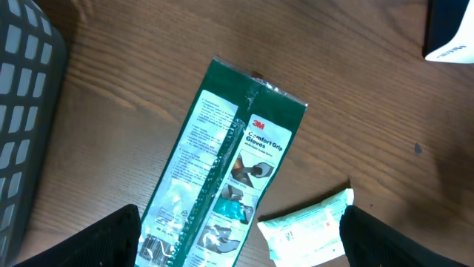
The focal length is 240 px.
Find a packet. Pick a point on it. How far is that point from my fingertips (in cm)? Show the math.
Where the fingertips would meet: at (236, 219), depth ≈ 9.5 cm
Packet: at (241, 125), depth ≈ 30.6 cm
Ahead = object depth - fingertip depth = 30.6 - 9.5 = 21.1 cm
Right of the fingertips ≈ 0.4 cm
Down from the fingertips ≈ -4.4 cm
Total distance = √(ahead² + right² + down²) = √(21.1² + 0.4² + (-4.4)²) = 21.6 cm
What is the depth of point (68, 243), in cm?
6.5
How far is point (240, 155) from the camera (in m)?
0.306
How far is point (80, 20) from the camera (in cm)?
30.0
